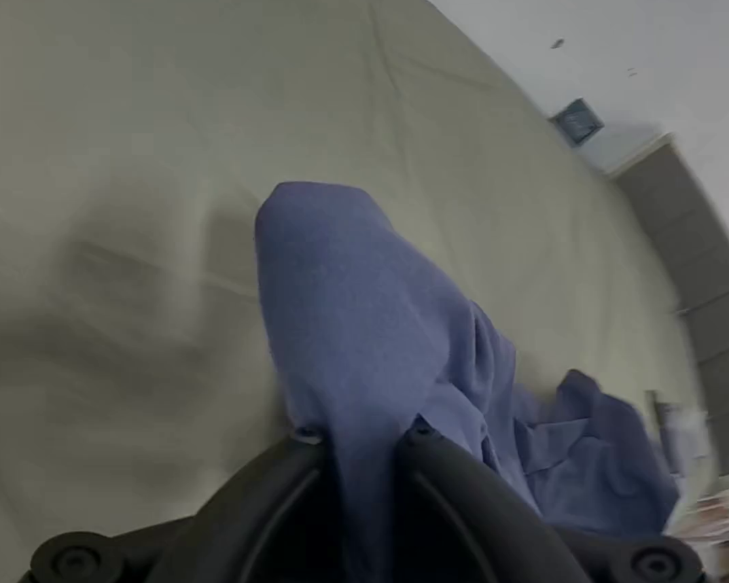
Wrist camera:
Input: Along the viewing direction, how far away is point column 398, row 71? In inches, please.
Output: around 17.8 inches
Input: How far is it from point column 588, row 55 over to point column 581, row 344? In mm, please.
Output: around 1058 millimeters
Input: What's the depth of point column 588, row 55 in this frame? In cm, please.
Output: around 93.7 centimeters
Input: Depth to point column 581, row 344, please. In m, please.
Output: around 0.425 meters
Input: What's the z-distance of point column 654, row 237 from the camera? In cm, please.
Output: around 105.7 centimeters
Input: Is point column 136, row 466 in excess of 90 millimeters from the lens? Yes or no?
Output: yes
